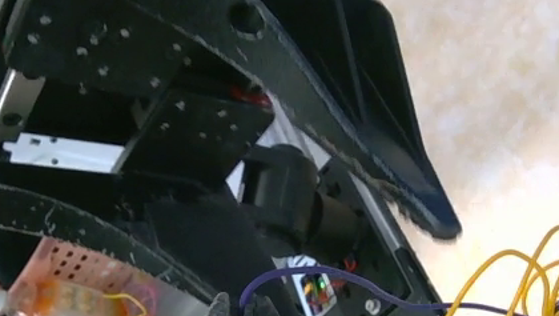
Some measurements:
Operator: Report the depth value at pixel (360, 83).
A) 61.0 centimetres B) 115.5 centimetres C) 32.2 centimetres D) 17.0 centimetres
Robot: D
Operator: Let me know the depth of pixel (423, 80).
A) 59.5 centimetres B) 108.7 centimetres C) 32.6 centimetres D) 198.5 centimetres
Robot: A
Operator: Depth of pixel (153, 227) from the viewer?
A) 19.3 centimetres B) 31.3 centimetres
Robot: A
